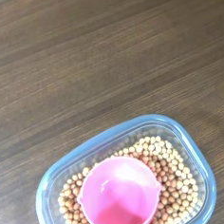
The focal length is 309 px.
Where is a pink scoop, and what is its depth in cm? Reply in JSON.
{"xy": [118, 196], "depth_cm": 31.0}
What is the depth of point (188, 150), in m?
0.30
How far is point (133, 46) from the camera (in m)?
0.43
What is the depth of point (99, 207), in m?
0.30
